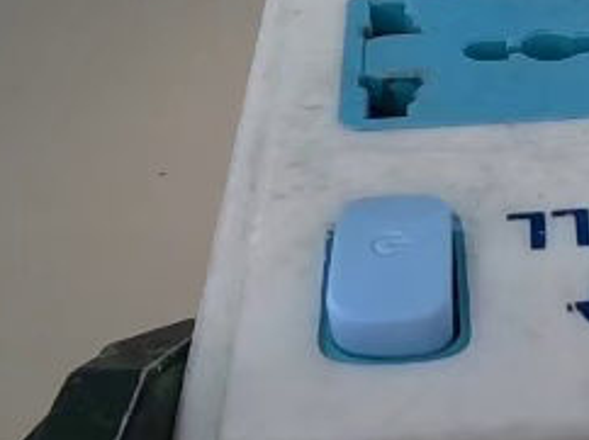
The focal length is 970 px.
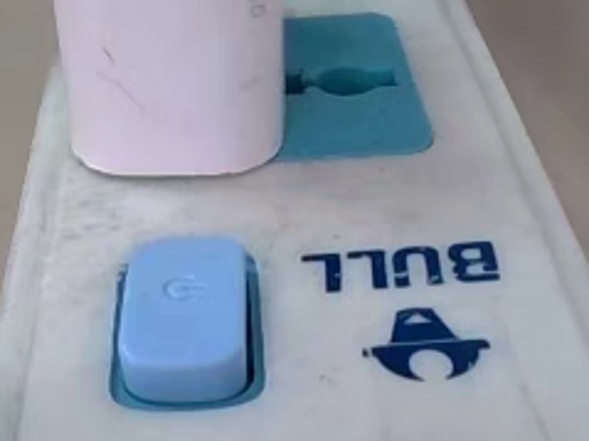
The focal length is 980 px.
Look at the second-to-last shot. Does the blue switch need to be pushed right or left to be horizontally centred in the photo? left
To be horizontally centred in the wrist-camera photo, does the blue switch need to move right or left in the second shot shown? right
